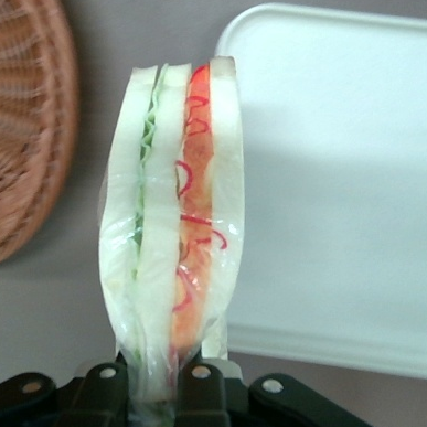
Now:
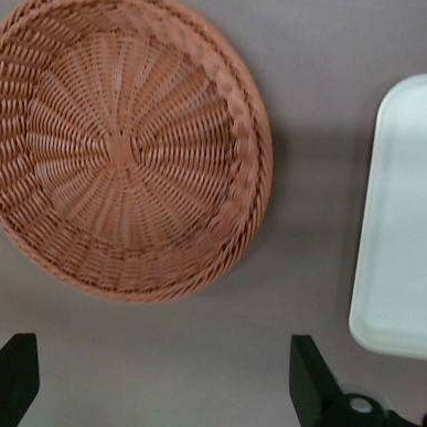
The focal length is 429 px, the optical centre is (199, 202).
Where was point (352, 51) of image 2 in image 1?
out of view
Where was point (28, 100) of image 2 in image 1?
out of view
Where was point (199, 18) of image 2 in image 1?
out of view
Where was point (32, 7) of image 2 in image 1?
out of view
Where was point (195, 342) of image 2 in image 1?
[11, 336]
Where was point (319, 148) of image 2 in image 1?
hidden
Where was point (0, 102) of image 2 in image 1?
out of view
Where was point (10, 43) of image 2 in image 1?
out of view
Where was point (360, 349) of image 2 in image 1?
hidden
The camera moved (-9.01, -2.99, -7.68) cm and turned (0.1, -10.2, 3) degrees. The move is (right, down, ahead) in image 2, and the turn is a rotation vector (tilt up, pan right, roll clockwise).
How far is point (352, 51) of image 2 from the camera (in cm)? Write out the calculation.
Same point in image 1: out of view, so can't triangulate
Depth by eye ≈ 35.5 cm
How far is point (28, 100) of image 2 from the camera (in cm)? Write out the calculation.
Same point in image 1: out of view, so can't triangulate
Depth by eye ≈ 42.5 cm
